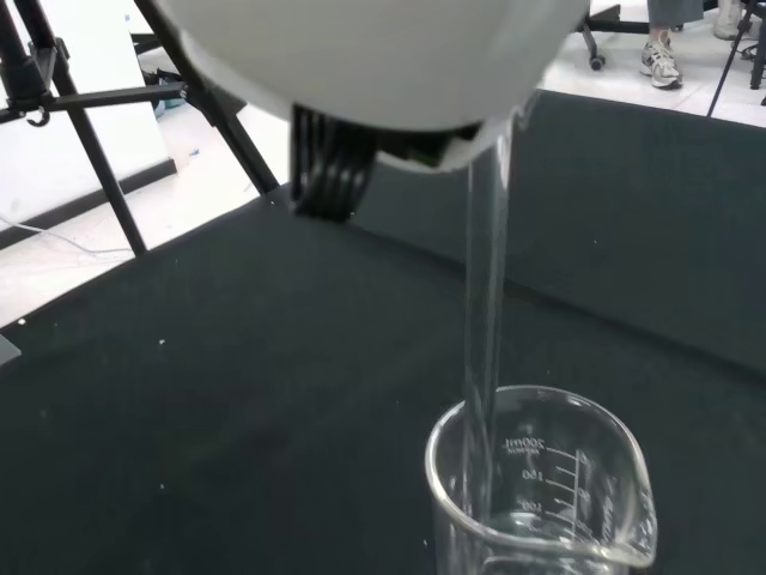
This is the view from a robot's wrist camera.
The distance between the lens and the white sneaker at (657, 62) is 2817 mm.
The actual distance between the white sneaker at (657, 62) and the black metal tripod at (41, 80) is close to 2621 mm.
